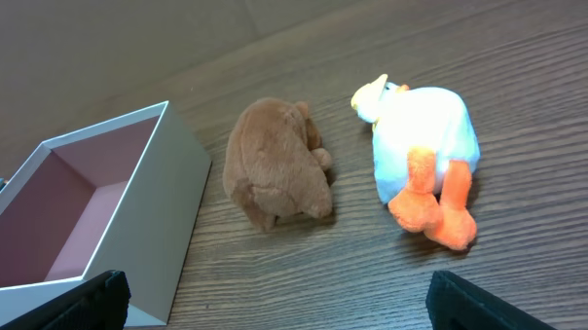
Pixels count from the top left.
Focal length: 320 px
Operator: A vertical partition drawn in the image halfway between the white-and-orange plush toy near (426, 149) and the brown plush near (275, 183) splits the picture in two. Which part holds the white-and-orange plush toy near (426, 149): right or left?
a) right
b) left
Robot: a
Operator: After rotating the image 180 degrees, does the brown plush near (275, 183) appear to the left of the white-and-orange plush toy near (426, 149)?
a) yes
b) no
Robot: b
